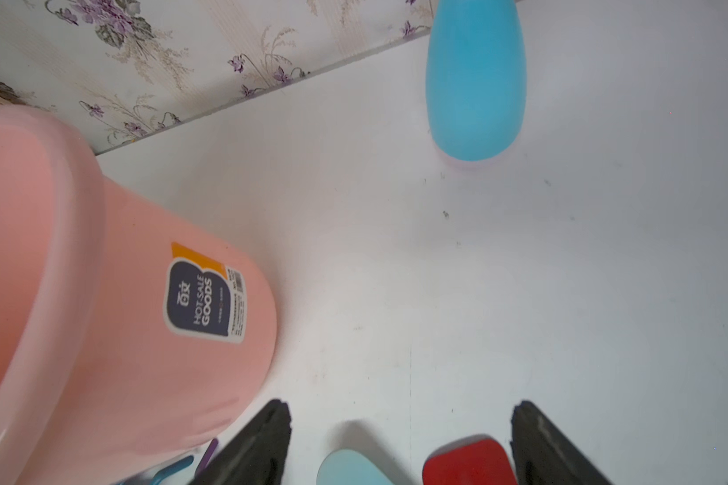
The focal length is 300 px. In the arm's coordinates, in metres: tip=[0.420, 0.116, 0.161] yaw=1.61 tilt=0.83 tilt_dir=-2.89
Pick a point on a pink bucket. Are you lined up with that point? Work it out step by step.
Pink bucket: pixel (176, 360)
Spot straight below the gripper: (438, 382)
Gap right in the image ≈ -0.133 m
Gap up in the image ≈ 0.014 m
Image right, in the arm's axes = (cos(yaw), sin(yaw)) = (cos(1.61), sin(1.61)) = (-0.039, 0.999)
Image up, in the arm's axes = (-sin(yaw), cos(yaw)) = (-0.999, -0.039)
Move = gap right * image right + gap up * image up = -0.133 * (-0.039, 0.999) + 0.014 * (-0.999, -0.039) = (-0.009, -0.133) m
Target = tip + move = (0.420, 0.116) + (-0.009, -0.133) = (0.411, -0.017) m
Length of the move = sqrt((-0.009)^2 + (-0.133)^2) = 0.133 m
Lined up (within 0.02 m)? 0.133 >= 0.02, so no
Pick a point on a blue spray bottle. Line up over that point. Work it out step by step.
Blue spray bottle: pixel (477, 57)
Spot straight below the gripper: (438, 382)
Gap right in the image ≈ 0.043 m
Gap up in the image ≈ 0.193 m
Image right, in the arm's axes = (cos(yaw), sin(yaw)) = (cos(1.61), sin(1.61)) = (-0.039, 0.999)
Image up, in the arm's axes = (-sin(yaw), cos(yaw)) = (-0.999, -0.039)
Move = gap right * image right + gap up * image up = 0.043 * (-0.039, 0.999) + 0.193 * (-0.999, -0.039) = (-0.194, 0.035) m
Target = tip + move = (0.420, 0.116) + (-0.194, 0.035) = (0.226, 0.151) m
Length of the move = sqrt((-0.194)^2 + 0.035^2) = 0.197 m
Already lined up (within 0.02 m)? 0.197 >= 0.02, so no
